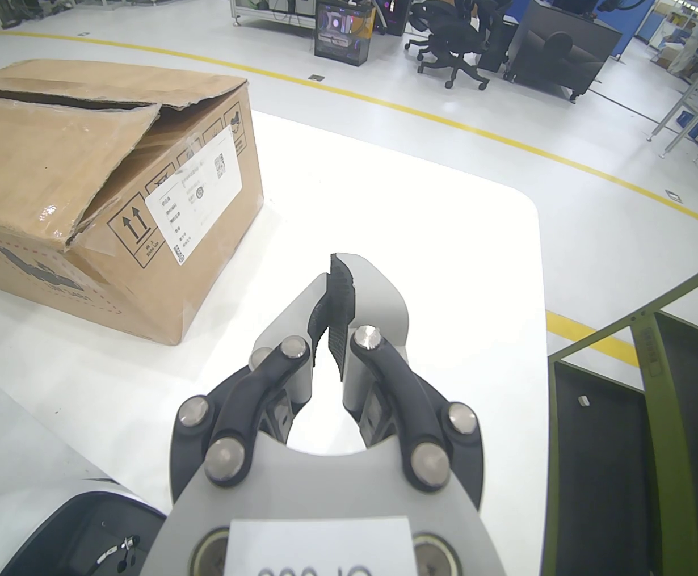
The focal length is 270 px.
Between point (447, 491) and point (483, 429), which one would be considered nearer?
point (447, 491)

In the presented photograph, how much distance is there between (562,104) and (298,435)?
3.57 m

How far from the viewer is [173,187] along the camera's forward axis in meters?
0.21

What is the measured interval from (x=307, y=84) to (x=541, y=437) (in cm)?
255.8

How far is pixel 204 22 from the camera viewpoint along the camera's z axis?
106.00 inches

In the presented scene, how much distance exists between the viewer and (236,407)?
0.07m

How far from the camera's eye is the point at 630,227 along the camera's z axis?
154.4cm

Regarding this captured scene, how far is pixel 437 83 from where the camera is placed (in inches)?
92.10

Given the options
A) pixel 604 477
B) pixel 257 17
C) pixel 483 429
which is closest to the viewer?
pixel 483 429

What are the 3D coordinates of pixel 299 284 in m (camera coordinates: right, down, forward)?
(-0.065, -0.005, 0.342)

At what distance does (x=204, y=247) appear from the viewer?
27.8cm

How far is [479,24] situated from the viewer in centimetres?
222.3

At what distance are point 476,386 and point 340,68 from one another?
113.13 inches

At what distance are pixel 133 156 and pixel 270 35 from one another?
358.7cm

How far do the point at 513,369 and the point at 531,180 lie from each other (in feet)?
5.96

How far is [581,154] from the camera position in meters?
1.94

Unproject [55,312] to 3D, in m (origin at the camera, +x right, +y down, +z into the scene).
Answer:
(-0.329, 0.029, 0.274)

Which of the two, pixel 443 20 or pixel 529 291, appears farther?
pixel 443 20

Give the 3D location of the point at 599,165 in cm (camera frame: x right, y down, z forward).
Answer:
(182.7, -88.7, 189.5)

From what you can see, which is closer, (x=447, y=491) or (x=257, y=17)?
(x=447, y=491)

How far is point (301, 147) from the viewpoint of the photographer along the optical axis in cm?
49.0

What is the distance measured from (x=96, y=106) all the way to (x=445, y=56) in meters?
3.11

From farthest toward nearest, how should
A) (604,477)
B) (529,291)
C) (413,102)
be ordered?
1. (413,102)
2. (604,477)
3. (529,291)
